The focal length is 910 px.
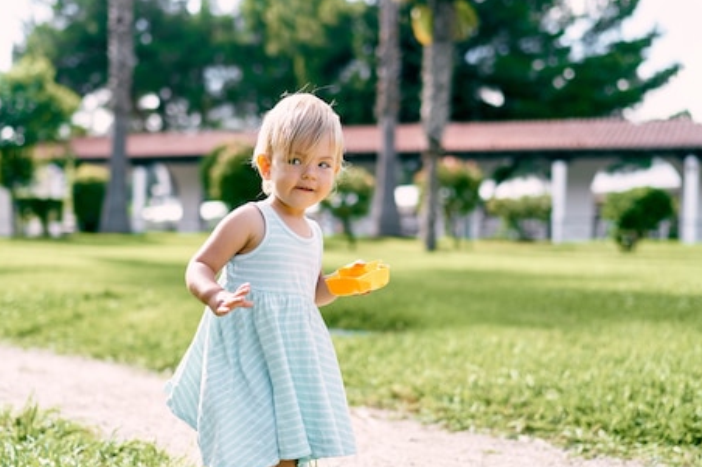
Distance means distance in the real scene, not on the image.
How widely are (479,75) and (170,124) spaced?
15.9 meters

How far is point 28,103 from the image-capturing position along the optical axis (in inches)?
982

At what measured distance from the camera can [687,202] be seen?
2614cm

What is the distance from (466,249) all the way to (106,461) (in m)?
17.4

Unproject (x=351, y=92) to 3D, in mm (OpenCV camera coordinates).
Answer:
(26, -5185, 33474)

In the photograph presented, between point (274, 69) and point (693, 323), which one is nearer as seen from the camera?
point (693, 323)

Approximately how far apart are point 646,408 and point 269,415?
237cm

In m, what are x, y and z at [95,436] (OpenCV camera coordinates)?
(-1.05, 0.83, 3.72)

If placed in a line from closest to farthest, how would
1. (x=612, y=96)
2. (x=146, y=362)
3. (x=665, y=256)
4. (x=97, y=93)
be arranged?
(x=146, y=362) < (x=665, y=256) < (x=612, y=96) < (x=97, y=93)

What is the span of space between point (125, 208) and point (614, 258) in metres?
14.5

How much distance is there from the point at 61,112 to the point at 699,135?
1777cm

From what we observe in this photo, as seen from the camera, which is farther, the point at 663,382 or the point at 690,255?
the point at 690,255

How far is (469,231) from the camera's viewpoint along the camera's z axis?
26782 mm

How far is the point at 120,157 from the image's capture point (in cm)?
2535

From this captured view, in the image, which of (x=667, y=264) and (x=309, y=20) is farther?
(x=309, y=20)

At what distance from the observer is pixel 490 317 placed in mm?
7223

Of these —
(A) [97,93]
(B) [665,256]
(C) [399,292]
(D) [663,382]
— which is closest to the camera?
(D) [663,382]

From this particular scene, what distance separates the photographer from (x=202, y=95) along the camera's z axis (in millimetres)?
40269

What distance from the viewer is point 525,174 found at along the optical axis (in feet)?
112

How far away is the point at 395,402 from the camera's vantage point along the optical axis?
470 cm

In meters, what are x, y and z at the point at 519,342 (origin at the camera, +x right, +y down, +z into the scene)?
(1.08, 0.70, 5.89)

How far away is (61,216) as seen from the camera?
27.3 m

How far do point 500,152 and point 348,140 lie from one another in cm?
470
